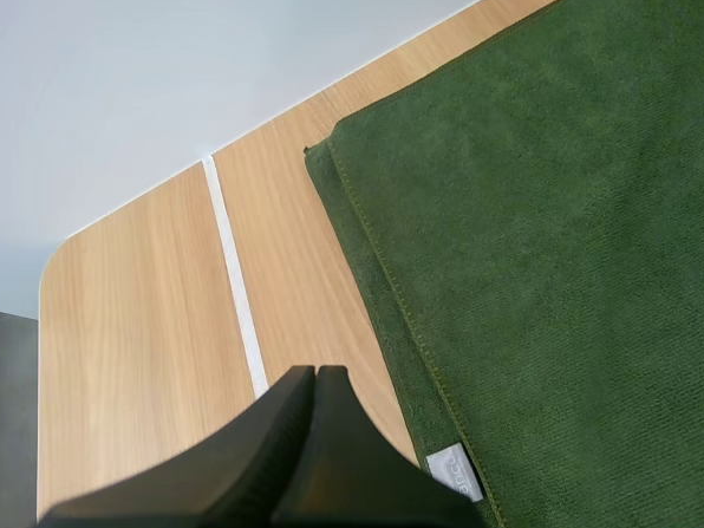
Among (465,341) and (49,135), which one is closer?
(465,341)

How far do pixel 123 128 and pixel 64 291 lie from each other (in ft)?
0.584

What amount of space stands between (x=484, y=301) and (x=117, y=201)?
1.223 ft

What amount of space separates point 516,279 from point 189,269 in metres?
0.271

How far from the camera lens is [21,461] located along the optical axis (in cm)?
132.1

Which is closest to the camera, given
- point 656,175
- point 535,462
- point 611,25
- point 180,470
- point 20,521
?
point 180,470

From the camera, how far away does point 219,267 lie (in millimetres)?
391

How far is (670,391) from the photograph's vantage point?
0.234 metres

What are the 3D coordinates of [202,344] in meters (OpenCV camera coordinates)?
(-0.119, 0.064, 0.369)

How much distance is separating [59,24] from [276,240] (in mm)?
205

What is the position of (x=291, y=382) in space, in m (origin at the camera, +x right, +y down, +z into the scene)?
(-0.015, 0.028, 0.111)

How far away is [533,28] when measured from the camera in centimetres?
35.3

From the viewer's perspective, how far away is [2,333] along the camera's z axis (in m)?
1.546

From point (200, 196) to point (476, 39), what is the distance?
0.913 feet

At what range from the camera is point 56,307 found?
0.451m

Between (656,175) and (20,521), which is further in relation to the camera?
(20,521)

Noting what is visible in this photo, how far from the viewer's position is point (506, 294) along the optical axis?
0.286m

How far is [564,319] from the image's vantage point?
26.7cm

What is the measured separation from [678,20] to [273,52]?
11.72 inches

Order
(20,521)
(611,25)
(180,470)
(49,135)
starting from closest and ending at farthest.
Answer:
(180,470) < (611,25) < (49,135) < (20,521)

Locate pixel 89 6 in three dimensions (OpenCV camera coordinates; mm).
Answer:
(-173, -170, 308)

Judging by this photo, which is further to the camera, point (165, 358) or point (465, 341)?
point (165, 358)

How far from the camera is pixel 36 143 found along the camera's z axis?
15.02 inches
